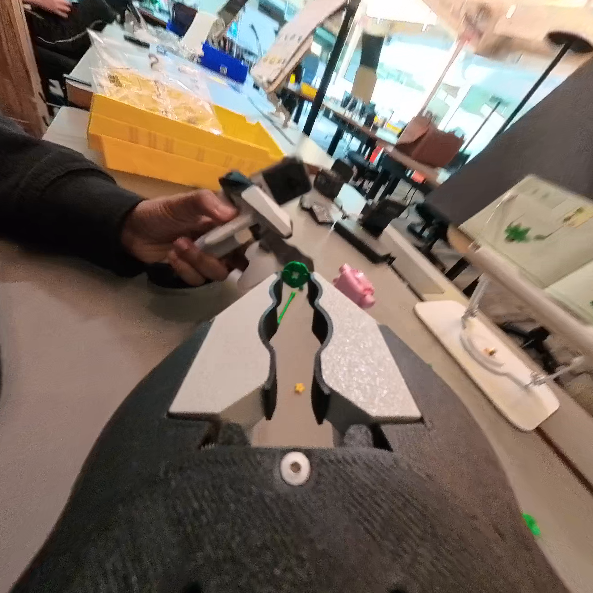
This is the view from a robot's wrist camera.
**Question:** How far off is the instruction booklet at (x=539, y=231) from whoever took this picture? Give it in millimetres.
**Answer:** approx. 315 millimetres

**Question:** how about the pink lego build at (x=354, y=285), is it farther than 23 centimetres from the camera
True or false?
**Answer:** true

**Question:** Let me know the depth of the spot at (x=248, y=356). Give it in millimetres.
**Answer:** approx. 80 millimetres

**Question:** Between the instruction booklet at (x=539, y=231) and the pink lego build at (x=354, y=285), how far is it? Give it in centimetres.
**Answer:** approx. 23.9 centimetres

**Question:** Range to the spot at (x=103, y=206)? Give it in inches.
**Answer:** approx. 9.0 inches

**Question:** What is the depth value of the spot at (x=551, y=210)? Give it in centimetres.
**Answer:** approx. 31.3 centimetres

